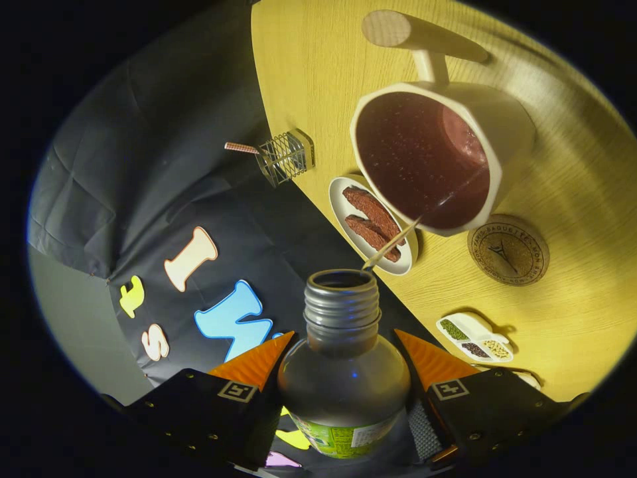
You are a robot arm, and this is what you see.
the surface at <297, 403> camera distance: 7 cm
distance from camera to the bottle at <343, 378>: 7 cm
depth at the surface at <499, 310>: 19 cm
